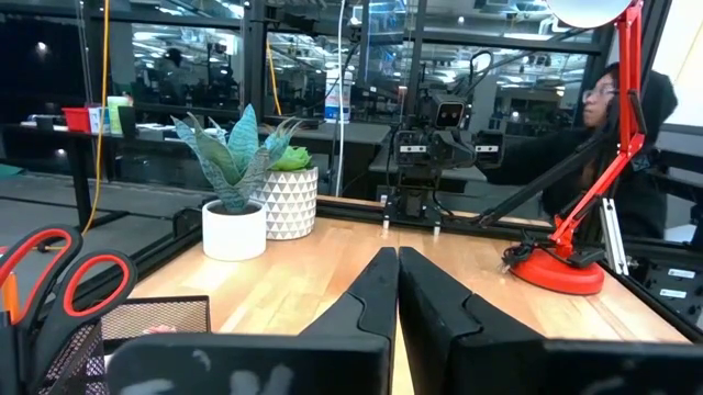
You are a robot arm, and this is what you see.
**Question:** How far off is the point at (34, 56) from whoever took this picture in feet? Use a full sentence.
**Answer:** The scene depth at the point at (34, 56) is 10.9ft.

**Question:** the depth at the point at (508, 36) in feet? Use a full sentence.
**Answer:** The range from the camera to the point at (508, 36) is 9.7ft.

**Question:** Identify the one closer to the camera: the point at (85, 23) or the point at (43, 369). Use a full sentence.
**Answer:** Comparing how far the point at (85, 23) and the point at (43, 369) are from the camera, the nearer is the point at (43, 369).

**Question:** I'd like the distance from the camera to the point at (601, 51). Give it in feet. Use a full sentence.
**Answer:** The distance between the camera and the point at (601, 51) comes out to 9.8ft.

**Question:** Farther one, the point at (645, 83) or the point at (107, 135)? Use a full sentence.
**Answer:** Out of the point at (645, 83) and the point at (107, 135), the one further from the camera is the point at (107, 135).

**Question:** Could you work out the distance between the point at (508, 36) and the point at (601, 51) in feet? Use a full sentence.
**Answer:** In the real scene, the point at (508, 36) and the point at (601, 51) are separated by 2.6ft, point to point.

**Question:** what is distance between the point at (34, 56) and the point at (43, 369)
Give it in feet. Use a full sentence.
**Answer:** The Euclidean distance from the point at (34, 56) to the point at (43, 369) measures 14.6ft.

